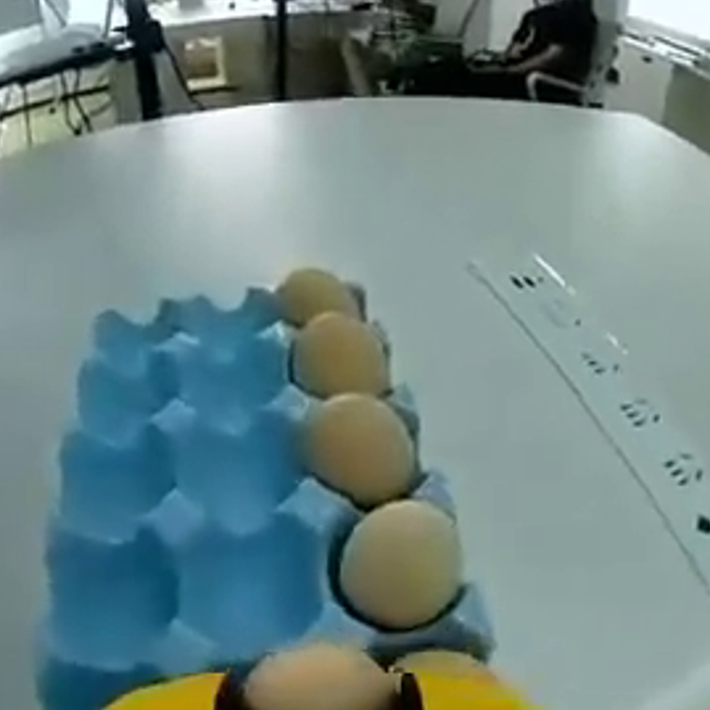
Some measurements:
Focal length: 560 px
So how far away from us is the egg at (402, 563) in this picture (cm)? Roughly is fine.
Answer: 16 centimetres
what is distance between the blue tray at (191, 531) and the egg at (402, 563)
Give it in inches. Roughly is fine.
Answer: 3 inches
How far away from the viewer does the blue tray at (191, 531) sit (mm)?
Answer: 180 millimetres
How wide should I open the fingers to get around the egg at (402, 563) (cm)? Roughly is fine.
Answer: 4 centimetres
